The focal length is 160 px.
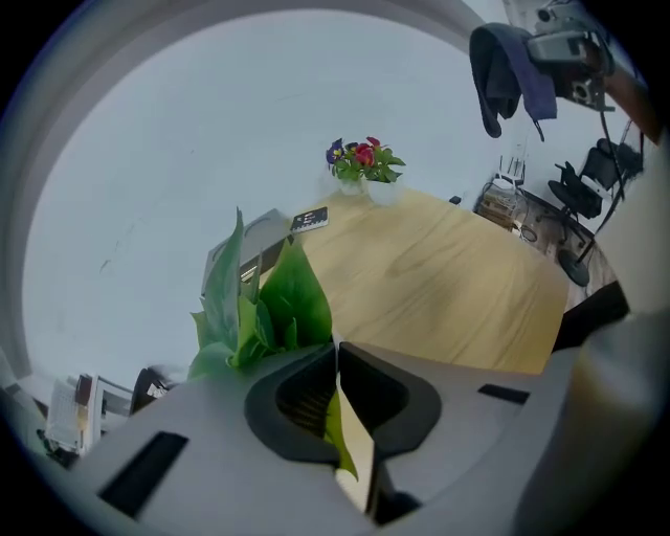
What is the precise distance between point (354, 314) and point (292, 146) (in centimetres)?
43.7

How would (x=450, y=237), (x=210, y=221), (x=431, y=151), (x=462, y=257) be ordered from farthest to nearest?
(x=431, y=151)
(x=210, y=221)
(x=450, y=237)
(x=462, y=257)

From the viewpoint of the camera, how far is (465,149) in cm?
63.8

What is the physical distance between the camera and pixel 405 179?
592 mm

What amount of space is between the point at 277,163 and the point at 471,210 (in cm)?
160.5

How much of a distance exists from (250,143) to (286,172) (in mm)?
119

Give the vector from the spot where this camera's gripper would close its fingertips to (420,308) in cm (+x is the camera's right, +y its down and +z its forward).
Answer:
(11.1, 0.4, 9.4)

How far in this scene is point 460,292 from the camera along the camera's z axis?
19.8cm

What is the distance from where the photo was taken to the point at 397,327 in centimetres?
19.8

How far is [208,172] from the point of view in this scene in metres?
0.29

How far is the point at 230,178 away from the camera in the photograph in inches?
12.81

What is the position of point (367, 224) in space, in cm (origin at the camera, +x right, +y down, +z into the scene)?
(7.0, -9.6, 34.2)

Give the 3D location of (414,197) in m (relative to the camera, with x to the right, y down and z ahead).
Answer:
(0.204, -0.184, 0.370)

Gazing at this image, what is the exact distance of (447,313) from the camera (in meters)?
0.19

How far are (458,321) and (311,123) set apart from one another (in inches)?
21.20

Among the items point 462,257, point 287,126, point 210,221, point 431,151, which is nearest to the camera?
point 462,257

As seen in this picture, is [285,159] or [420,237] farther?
[285,159]

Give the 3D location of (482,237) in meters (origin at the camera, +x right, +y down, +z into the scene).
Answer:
(0.285, -0.059, 0.241)

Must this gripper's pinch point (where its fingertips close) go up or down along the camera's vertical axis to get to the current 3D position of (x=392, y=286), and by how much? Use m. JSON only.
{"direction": "up", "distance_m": 0.024}

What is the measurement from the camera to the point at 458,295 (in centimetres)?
19.7

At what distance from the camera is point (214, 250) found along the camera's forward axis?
38.6 centimetres

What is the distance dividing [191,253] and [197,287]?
0.13 meters

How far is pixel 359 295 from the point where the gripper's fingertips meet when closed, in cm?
13.5

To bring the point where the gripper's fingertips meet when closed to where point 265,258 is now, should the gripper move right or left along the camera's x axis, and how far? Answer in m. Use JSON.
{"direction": "left", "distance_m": 0.155}

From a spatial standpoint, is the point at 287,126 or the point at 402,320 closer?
the point at 402,320

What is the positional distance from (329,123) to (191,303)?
73.6cm
